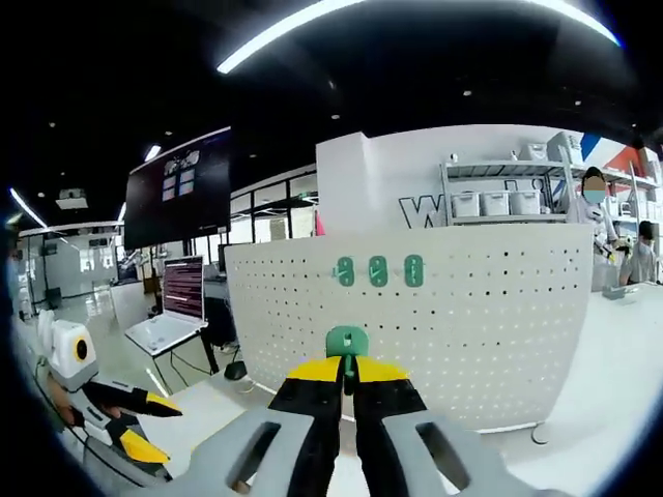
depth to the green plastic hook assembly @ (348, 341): 0.4 ft
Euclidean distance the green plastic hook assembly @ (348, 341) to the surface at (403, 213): 9.0 ft
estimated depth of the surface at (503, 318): 0.8 ft
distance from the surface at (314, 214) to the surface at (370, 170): 3.1 ft
